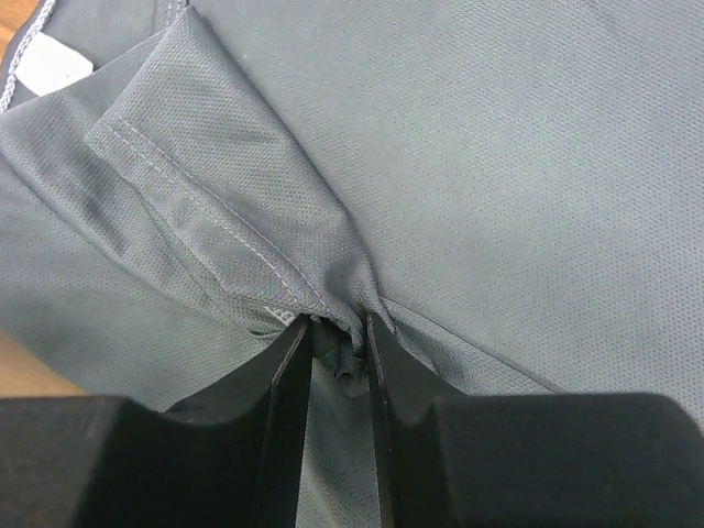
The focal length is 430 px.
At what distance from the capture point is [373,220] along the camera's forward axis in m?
0.152

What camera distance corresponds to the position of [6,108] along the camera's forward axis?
178 mm

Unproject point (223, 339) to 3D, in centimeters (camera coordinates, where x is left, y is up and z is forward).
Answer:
(4.9, -2.7, 16.2)

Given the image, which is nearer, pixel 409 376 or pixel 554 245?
pixel 409 376

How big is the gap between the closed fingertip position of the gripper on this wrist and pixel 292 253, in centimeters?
2.9

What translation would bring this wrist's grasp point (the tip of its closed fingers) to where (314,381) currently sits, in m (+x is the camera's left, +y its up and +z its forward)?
(0.008, -0.020, 0.002)

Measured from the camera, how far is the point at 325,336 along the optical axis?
0.481 feet

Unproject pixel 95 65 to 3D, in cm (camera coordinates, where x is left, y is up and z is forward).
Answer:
(10.5, 8.1, 17.2)

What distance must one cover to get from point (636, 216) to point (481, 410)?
0.442ft

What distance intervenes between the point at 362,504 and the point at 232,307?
8.2cm

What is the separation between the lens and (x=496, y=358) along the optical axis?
14.5 cm

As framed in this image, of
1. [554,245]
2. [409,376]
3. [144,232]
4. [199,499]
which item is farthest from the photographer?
[144,232]

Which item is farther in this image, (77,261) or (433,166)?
(77,261)

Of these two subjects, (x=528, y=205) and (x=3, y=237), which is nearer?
(x=528, y=205)

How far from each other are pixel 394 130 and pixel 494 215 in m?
0.045

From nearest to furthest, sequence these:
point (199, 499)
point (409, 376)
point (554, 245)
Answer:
point (199, 499) < point (409, 376) < point (554, 245)

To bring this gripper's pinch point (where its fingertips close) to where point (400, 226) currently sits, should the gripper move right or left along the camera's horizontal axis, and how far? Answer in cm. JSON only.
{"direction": "right", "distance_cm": 2.2}

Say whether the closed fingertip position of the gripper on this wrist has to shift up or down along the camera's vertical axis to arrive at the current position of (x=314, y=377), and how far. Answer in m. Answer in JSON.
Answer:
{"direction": "down", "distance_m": 0.019}

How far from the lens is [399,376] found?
0.090 meters

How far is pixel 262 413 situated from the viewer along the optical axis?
0.075 meters

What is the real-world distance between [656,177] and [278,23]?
0.460ft

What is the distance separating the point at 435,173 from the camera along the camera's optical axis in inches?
5.85

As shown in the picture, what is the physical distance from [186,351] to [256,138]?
0.085 meters

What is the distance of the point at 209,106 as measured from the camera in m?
0.159

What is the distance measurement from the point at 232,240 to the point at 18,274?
96 mm

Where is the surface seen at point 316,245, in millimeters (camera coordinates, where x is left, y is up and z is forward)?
(13, 7, 150)

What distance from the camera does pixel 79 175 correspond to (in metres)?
0.167
